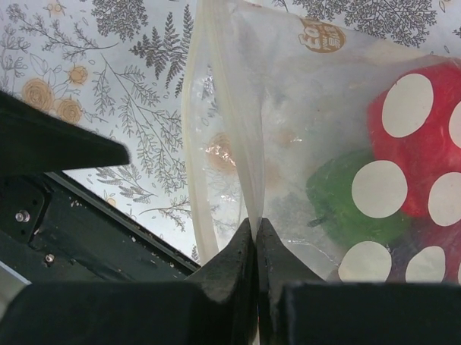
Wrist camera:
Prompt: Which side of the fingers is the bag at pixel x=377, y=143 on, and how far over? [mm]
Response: 59 millimeters right

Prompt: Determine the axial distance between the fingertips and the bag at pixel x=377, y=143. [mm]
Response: 36 millimeters

